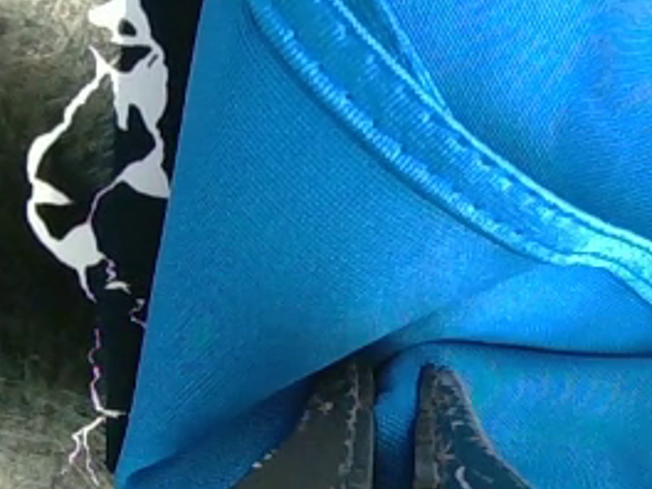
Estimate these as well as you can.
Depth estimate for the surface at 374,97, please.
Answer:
Approximately 0.109 metres
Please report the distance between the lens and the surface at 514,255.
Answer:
Approximately 0.133 metres
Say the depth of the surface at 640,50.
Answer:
Approximately 0.159 metres
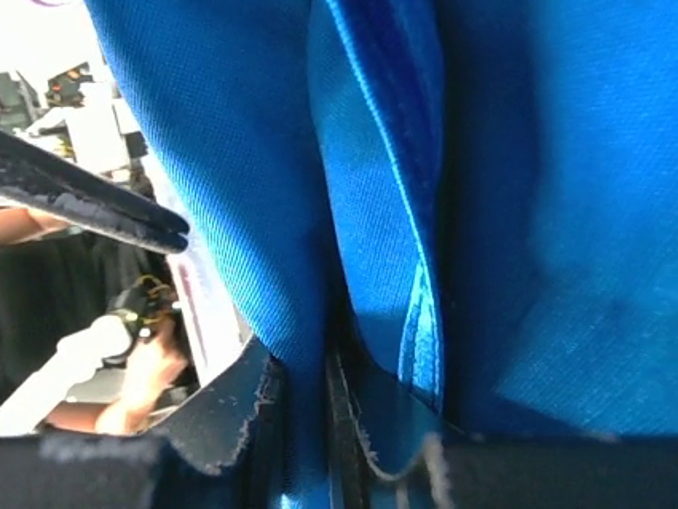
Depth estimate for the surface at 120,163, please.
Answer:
Approximately 0.905 metres
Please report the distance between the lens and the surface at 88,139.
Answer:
Approximately 0.909 metres
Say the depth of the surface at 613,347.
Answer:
Approximately 0.070 metres
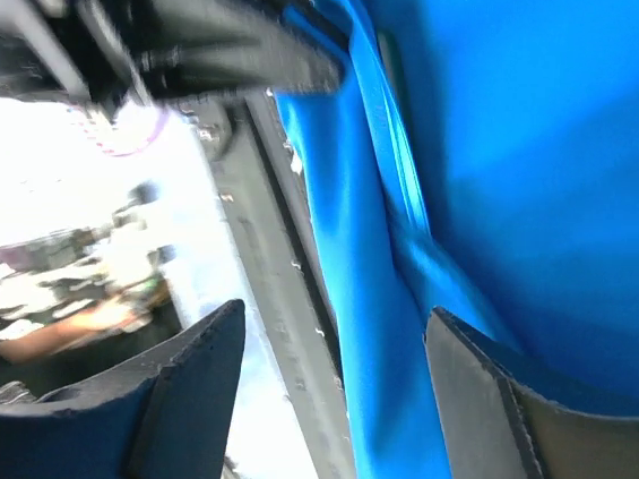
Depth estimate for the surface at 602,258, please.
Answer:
Approximately 0.121 metres
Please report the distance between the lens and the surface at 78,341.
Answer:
Approximately 1.067 metres
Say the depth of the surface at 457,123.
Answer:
Approximately 0.153 metres
